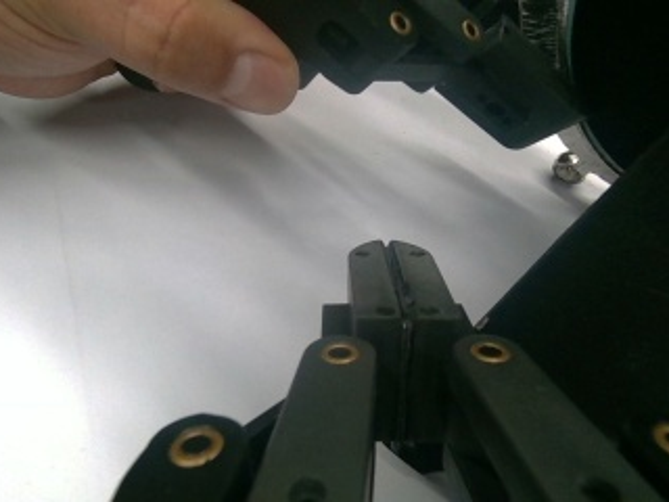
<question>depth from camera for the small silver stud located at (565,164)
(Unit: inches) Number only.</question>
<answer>6.3</answer>
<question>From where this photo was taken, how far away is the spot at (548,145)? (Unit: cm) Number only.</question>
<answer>17.7</answer>
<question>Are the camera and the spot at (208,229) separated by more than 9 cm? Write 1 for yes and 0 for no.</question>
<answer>1</answer>
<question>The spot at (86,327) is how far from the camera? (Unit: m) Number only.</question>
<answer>0.123</answer>
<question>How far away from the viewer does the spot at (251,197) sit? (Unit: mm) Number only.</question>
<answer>153</answer>
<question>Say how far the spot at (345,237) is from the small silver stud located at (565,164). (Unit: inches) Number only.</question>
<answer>3.3</answer>
